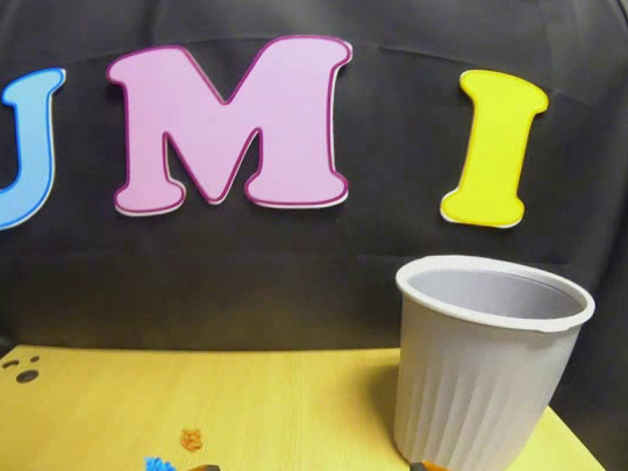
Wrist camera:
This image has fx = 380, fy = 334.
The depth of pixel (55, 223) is 21 inches.
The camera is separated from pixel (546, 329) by 10 inches.
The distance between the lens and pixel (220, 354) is 26 inches.
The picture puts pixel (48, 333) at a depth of 24 inches.
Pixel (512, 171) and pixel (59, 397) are 34 inches apart.
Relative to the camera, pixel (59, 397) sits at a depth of 18 inches.
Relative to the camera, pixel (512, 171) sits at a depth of 22 inches.
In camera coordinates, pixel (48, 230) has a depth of 21 inches.
